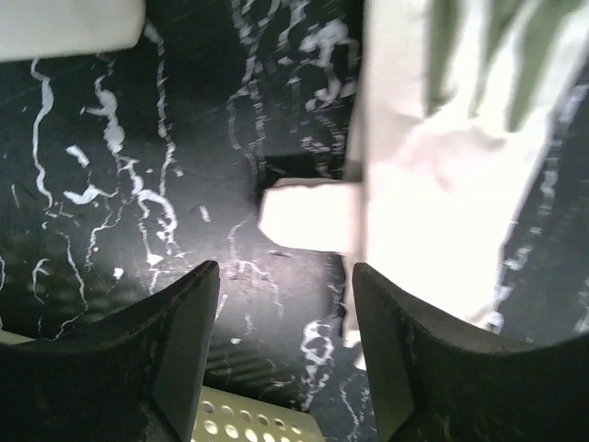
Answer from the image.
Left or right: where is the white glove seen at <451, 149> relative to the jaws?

Right, judging by the image.

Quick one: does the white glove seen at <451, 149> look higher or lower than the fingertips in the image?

In the image, the white glove seen at <451, 149> appears higher than the fingertips.

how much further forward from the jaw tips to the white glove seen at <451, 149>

8.1 cm more.

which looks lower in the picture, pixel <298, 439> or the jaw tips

Pixel <298, 439> is lower in the picture.

